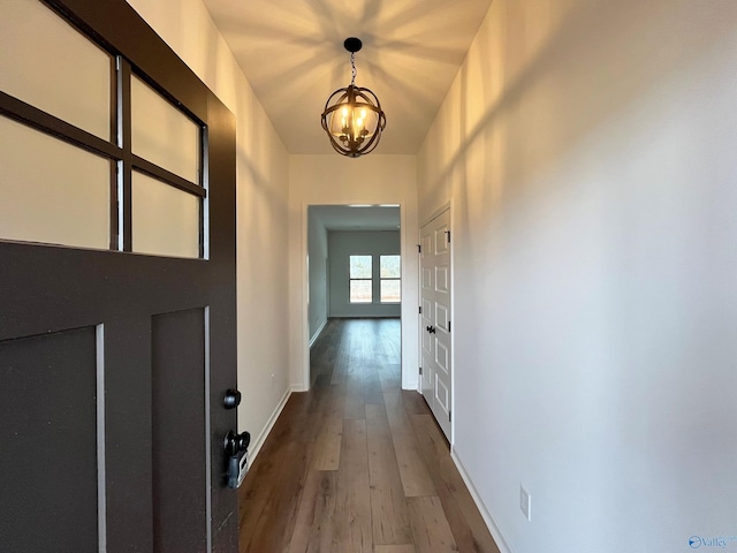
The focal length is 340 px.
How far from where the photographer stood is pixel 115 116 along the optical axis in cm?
68

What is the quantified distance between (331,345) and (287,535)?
516cm

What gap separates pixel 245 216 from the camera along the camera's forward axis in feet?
8.32

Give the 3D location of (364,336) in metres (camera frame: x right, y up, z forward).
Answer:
(-0.09, -1.39, 7.89)

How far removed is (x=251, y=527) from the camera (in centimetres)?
190

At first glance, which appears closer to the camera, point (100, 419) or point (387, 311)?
point (100, 419)

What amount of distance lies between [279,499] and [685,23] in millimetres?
2711

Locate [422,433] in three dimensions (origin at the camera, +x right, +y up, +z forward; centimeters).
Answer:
(47, -138, 301)

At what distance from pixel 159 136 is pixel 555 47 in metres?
1.40

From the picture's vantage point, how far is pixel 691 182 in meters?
0.77

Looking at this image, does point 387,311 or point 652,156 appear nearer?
point 652,156

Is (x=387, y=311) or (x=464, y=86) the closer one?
(x=464, y=86)

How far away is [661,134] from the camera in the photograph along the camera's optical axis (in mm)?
843

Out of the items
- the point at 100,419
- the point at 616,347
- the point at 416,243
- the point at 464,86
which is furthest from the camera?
the point at 416,243

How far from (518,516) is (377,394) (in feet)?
8.21

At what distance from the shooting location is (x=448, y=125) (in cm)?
277

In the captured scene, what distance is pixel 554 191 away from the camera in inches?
51.7

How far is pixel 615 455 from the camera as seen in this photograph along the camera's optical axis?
1.01 metres

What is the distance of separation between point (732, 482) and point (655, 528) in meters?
0.27

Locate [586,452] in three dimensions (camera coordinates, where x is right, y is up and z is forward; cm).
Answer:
(72, -58, 114)

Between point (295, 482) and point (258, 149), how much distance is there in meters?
2.54

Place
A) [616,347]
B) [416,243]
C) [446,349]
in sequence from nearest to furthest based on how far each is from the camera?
[616,347]
[446,349]
[416,243]

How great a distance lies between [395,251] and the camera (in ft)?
36.4
